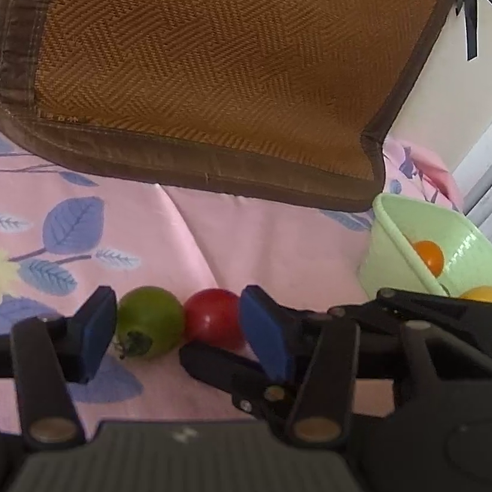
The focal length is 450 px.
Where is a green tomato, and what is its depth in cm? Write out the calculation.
Location: (148, 311)
Edges: (150, 286), (150, 358)
Apparent size = 358 - 286 = 72 px
Real size ≈ 2.8 cm
Distance = focal length · real size / apparent size = 450 · 2.8 / 72 = 17.5 cm
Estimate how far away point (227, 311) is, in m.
0.177
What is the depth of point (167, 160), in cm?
29.2
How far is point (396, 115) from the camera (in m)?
0.432
